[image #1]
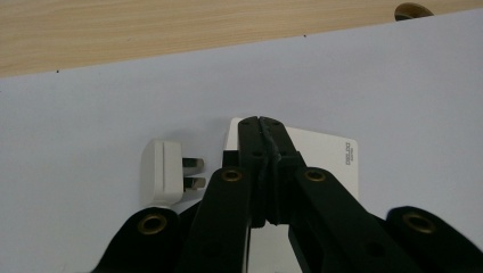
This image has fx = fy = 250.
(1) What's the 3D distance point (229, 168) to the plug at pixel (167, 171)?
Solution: 66 millimeters.
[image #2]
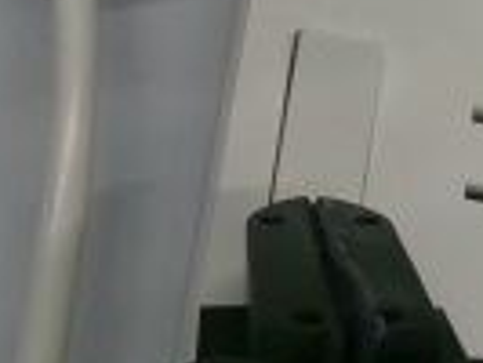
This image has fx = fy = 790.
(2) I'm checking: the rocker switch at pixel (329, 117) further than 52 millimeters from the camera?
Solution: Yep.
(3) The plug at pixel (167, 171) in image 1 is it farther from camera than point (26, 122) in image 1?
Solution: Nope.
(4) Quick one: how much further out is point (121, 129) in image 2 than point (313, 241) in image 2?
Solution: 50 millimeters.
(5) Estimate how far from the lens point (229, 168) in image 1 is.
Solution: 78 millimeters.
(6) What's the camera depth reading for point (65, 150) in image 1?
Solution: 163 millimeters.
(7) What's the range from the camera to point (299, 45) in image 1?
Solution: 215 millimeters.
